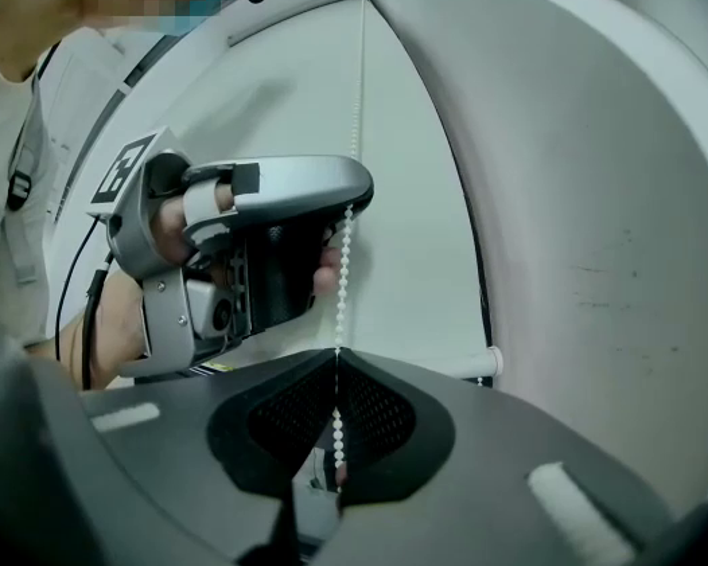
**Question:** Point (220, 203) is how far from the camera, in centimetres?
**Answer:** 8.6 centimetres

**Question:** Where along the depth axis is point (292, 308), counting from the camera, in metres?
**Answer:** 0.134 metres

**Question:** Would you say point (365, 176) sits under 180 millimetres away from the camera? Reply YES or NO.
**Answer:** YES

